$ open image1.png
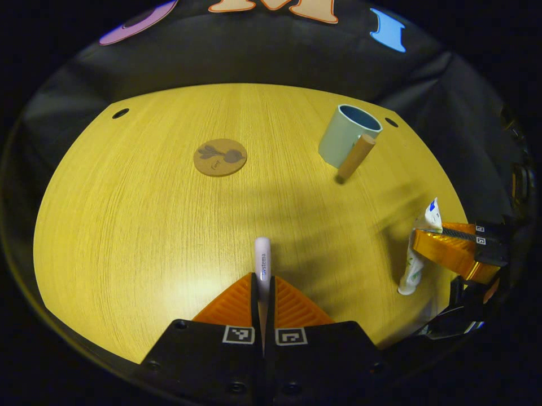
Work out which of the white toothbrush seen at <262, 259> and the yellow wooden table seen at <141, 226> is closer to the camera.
the white toothbrush
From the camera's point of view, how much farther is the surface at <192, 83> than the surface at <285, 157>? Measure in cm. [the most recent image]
around 9.2 centimeters
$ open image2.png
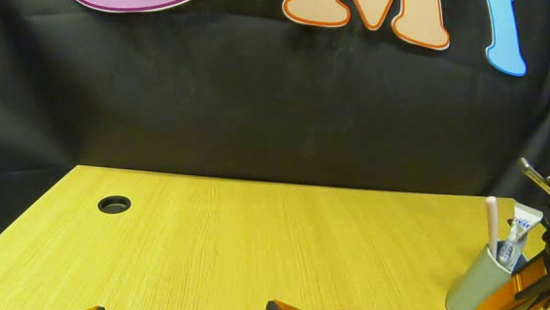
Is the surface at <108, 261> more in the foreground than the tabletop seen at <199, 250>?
yes
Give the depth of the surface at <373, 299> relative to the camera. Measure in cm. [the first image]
around 17.2 centimeters
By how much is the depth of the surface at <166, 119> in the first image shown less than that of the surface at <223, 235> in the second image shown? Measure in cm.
10.4 centimeters
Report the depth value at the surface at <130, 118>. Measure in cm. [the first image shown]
around 27.7 centimeters
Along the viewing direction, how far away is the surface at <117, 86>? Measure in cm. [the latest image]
around 44.6 centimeters
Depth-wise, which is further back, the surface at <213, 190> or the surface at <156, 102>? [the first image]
the surface at <156, 102>
